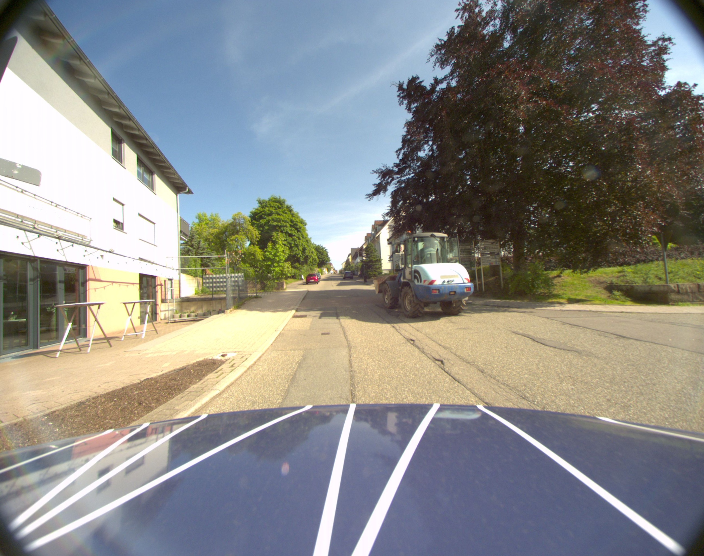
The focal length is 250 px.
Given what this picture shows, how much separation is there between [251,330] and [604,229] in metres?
12.8

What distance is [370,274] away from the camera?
41.8 m

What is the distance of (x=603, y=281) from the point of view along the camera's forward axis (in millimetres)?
11836

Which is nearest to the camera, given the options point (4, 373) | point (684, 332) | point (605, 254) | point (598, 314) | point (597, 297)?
point (4, 373)

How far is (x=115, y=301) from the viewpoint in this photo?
975 centimetres

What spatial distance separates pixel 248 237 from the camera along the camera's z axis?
24815 millimetres

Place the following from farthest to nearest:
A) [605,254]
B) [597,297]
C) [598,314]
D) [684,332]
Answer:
[597,297] → [605,254] → [598,314] → [684,332]

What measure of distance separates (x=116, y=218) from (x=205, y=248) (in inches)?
479

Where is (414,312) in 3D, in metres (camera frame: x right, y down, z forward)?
(1.79, 0.92, 7.20)

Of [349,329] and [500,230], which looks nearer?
[349,329]

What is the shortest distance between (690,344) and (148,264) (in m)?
17.9

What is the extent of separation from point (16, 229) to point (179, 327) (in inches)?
231

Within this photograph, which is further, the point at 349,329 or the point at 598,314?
the point at 598,314

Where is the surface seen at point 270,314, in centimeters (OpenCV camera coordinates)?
(-341, 137, 1017)

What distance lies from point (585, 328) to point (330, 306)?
9.17 m

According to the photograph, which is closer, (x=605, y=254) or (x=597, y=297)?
(x=605, y=254)

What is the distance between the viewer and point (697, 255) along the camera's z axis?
24421 millimetres

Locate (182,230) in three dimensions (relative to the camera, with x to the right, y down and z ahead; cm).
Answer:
(-1205, -352, 1749)

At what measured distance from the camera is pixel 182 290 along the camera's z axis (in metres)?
16.8

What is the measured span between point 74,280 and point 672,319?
103 feet

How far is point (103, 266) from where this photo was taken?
9.18 m

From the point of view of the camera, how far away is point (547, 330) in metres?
6.42

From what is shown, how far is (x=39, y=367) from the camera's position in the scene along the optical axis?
5.27 meters
